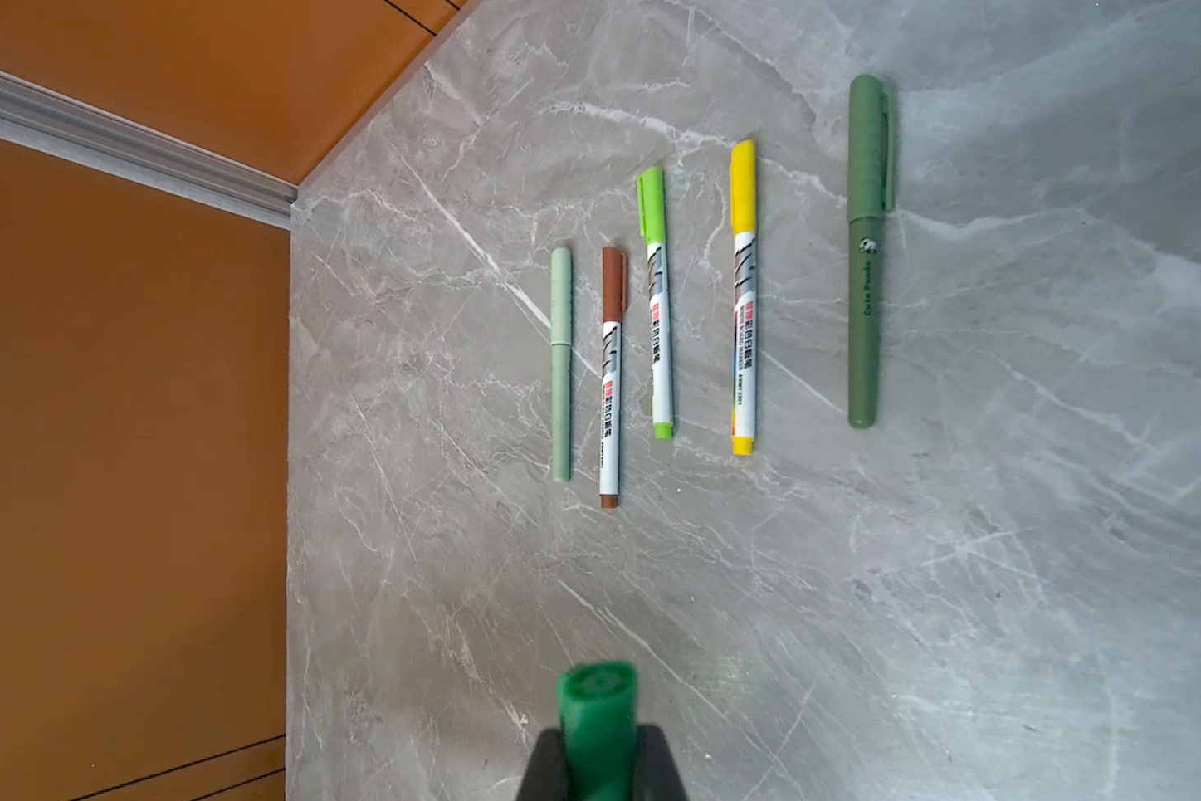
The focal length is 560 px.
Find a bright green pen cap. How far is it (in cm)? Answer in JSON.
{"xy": [651, 184], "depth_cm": 31.1}
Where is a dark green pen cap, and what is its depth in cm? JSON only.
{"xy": [873, 118], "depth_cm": 23.4}
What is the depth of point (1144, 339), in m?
0.182
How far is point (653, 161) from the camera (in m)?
0.323
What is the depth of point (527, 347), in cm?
38.5
